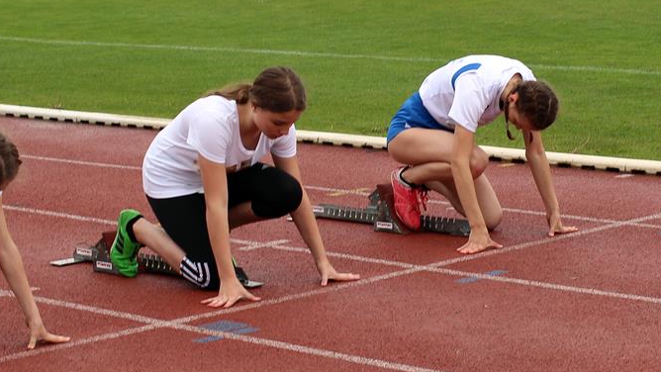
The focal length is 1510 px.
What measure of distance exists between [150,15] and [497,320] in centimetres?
1467

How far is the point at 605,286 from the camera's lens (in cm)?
738

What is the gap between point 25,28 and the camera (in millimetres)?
19809

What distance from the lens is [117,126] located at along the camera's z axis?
480 inches

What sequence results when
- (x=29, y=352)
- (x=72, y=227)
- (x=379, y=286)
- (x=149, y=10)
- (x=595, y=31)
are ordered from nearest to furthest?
(x=29, y=352)
(x=379, y=286)
(x=72, y=227)
(x=595, y=31)
(x=149, y=10)

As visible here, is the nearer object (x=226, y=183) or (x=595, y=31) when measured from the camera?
(x=226, y=183)

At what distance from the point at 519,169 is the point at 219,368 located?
4.73 metres

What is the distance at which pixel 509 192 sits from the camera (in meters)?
9.65

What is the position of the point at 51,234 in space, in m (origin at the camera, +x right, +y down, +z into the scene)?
(-1.60, 0.28, 8.61)

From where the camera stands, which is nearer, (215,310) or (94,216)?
(215,310)

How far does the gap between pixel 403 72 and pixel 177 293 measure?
26.0 ft

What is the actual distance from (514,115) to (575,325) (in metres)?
1.33

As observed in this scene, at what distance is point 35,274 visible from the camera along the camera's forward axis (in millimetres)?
7661

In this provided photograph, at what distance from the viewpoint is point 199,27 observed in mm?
19279

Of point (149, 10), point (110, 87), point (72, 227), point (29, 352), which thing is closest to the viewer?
point (29, 352)

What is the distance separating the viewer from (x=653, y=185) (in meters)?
9.81

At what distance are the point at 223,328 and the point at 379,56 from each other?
9748mm

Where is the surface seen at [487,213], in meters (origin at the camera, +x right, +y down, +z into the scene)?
(0.87, 0.15, 8.40)

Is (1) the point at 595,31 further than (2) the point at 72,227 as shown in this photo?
Yes

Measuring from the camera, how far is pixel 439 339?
647 centimetres

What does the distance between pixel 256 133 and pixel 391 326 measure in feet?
3.74

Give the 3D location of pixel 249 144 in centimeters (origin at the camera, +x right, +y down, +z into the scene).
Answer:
(-38, -19, 710)

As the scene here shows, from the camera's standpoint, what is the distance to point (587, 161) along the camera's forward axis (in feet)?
33.9
